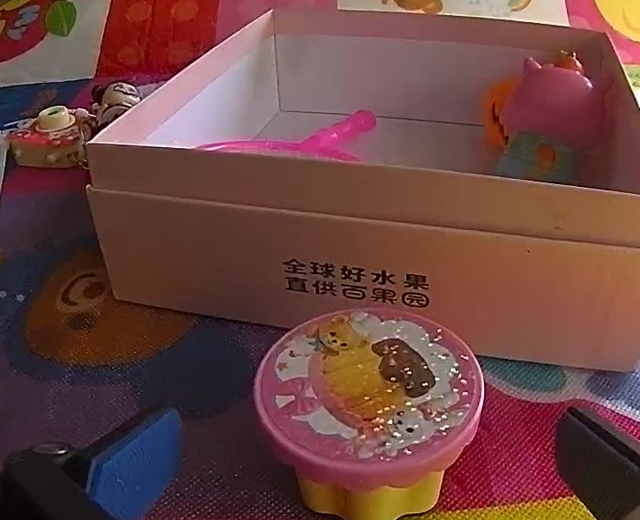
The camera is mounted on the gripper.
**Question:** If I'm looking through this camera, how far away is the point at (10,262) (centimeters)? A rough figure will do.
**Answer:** 29 centimeters

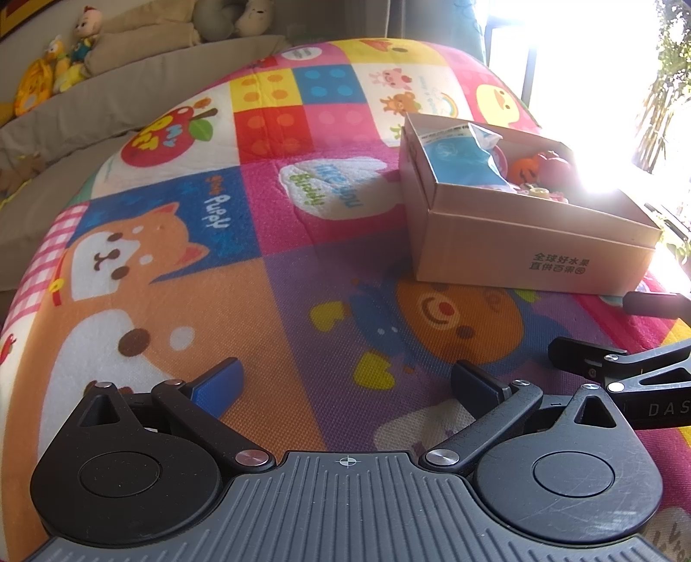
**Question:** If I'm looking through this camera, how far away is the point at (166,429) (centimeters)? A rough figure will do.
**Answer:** 8 centimeters

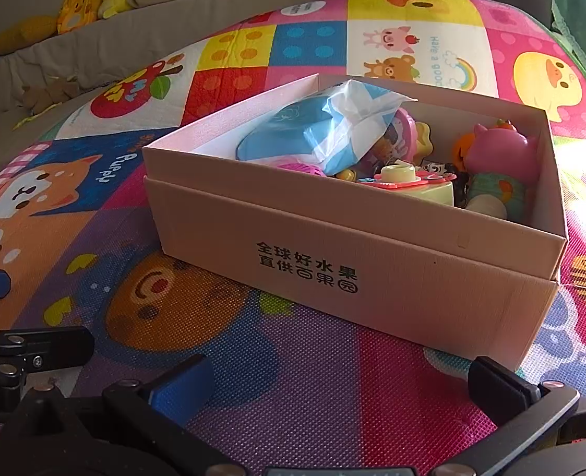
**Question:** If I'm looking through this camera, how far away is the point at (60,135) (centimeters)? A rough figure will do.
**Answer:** 47 centimeters

